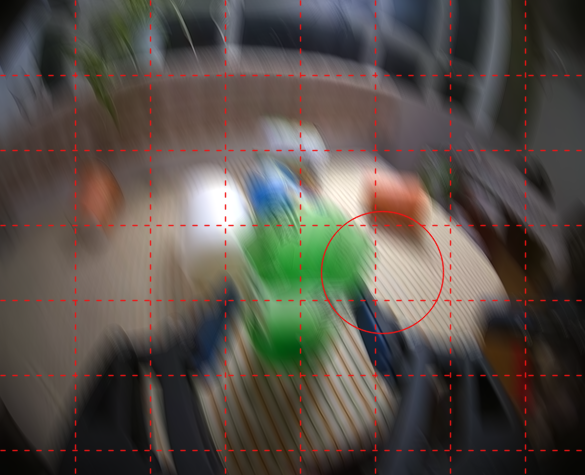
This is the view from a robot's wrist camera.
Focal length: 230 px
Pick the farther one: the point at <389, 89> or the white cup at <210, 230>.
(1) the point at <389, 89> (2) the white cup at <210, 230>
1
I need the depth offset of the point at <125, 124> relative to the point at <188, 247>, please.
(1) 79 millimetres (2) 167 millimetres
1
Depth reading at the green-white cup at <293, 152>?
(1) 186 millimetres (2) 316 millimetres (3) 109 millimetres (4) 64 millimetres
2
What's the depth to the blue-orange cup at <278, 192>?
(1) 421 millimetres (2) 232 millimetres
2
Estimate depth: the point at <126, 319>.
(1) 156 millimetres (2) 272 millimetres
1
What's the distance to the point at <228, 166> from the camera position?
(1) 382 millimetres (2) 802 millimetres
1
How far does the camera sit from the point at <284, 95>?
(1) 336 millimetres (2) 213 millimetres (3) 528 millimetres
1
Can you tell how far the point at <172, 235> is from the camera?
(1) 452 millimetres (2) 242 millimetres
2
